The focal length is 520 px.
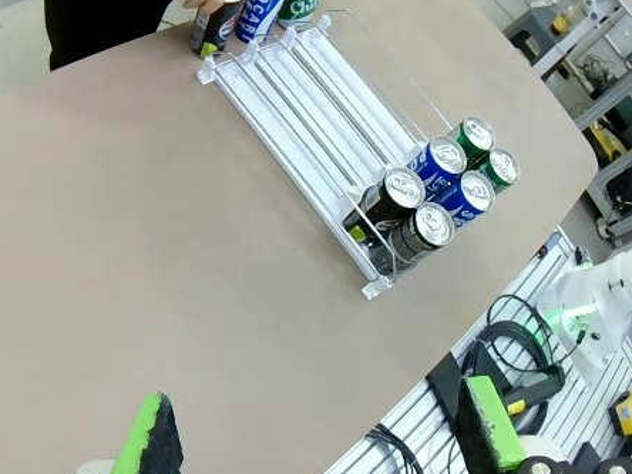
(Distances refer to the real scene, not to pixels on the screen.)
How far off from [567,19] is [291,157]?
2.19 m

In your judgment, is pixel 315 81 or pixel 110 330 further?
pixel 315 81

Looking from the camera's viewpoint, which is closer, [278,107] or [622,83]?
[278,107]

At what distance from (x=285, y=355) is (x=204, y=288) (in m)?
0.12

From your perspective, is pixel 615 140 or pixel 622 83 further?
pixel 615 140

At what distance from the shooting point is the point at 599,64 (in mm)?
2973

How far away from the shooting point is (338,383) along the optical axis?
0.59 m

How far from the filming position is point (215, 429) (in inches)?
20.29

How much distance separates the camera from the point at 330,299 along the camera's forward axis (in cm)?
62.7

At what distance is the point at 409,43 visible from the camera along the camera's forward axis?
2.889 feet

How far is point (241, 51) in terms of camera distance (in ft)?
2.34

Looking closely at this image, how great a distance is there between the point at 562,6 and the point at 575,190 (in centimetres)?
321.8

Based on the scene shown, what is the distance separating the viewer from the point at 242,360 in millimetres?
555

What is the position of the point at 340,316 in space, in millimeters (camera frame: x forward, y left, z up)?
(624, -31, -97)

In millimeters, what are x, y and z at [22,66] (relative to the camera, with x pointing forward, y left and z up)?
(1506, 1003, 595)

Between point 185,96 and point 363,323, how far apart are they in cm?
37.5

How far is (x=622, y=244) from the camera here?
2402 mm
